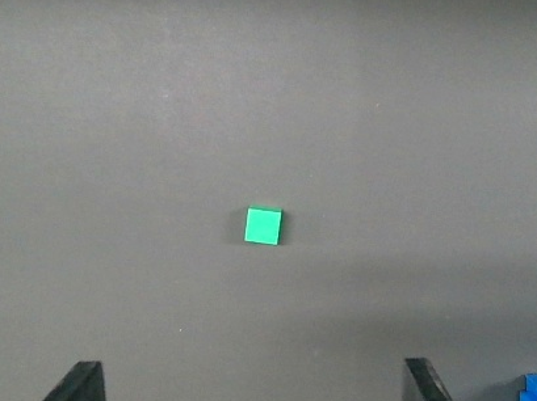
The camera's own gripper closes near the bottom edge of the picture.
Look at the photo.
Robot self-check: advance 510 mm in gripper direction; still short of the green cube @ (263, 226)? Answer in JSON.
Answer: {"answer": false}
